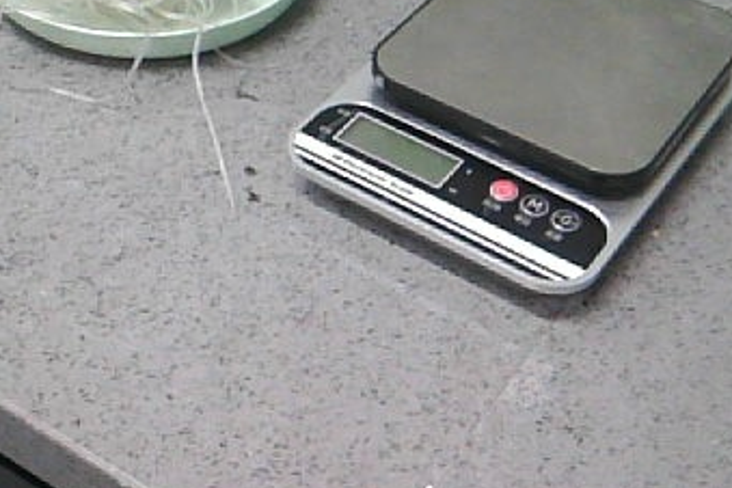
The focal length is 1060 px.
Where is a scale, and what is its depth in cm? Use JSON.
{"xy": [527, 113], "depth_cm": 45.8}
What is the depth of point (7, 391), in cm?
40.3
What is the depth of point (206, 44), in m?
0.523
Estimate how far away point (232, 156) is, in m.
0.488
